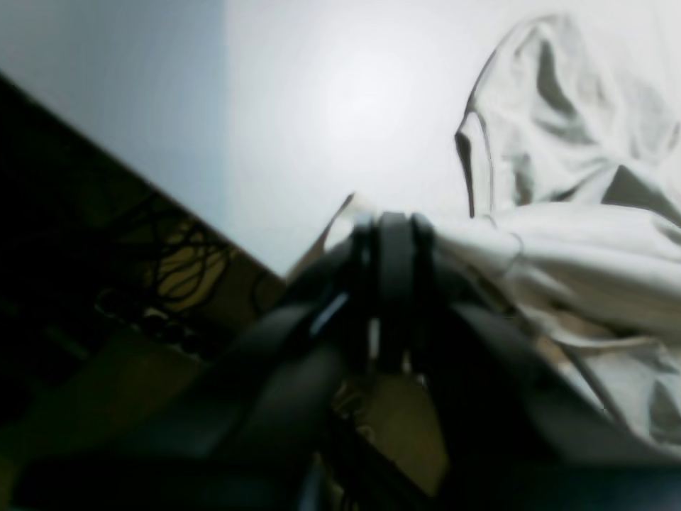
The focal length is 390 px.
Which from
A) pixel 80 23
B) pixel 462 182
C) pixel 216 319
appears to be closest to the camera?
pixel 80 23

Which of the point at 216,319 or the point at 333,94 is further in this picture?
the point at 216,319

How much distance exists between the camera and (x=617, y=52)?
0.34 m

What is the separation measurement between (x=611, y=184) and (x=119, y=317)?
0.82m

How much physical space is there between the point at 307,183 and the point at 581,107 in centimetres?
25.9

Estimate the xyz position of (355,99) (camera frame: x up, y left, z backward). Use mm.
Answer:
(96, -9, -239)

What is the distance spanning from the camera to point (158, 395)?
856mm

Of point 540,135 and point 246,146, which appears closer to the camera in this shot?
point 246,146

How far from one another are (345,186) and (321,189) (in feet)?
0.05

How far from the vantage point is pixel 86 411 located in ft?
2.68

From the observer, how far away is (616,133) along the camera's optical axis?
33.7 centimetres

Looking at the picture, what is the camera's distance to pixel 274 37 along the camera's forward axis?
22.1 centimetres

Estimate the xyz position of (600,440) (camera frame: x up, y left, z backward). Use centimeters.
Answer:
(-2.5, -3.5, -4.8)

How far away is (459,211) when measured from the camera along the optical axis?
10.55 inches

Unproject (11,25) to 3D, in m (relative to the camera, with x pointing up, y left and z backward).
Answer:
(0.099, 0.141, -0.180)

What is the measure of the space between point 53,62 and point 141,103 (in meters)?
0.04

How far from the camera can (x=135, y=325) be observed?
767 mm

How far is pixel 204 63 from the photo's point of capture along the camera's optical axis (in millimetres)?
208

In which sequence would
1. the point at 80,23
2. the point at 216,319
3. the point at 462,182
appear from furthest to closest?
the point at 216,319
the point at 462,182
the point at 80,23

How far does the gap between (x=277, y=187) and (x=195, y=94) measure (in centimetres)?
6.0

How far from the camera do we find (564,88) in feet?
1.00

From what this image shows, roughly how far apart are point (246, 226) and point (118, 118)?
76 mm

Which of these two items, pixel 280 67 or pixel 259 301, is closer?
pixel 280 67
